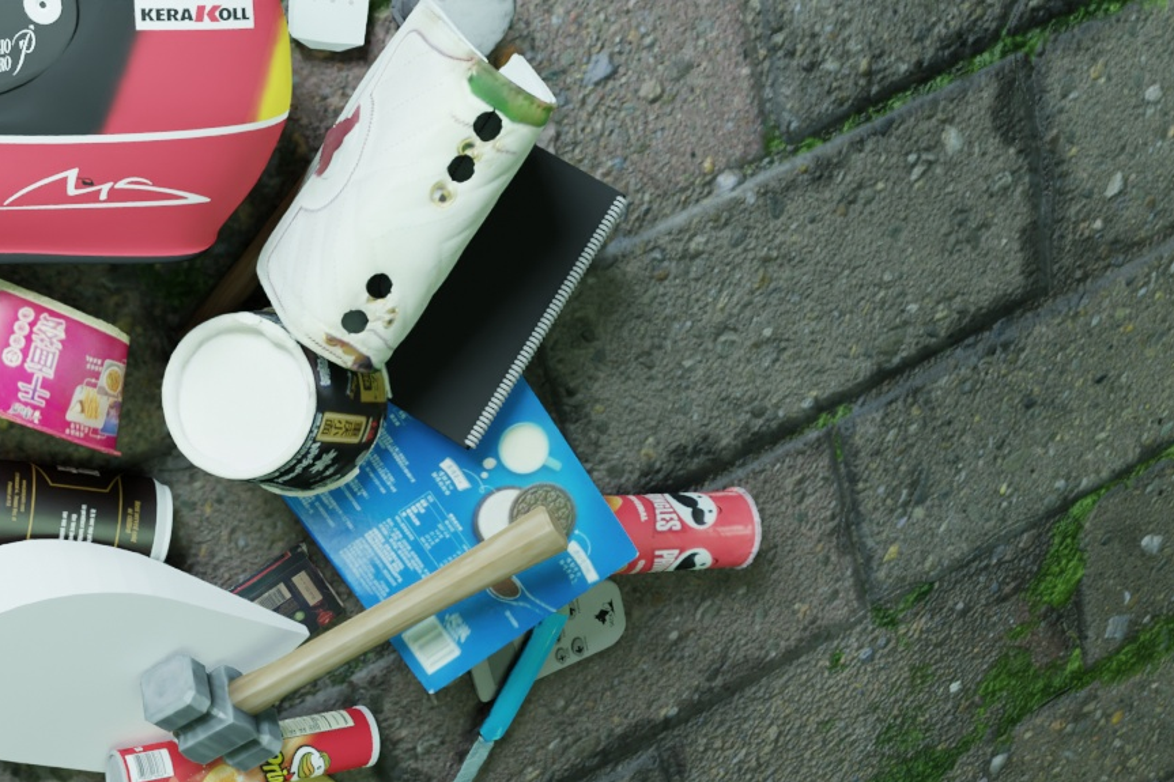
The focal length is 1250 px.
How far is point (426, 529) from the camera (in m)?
0.914
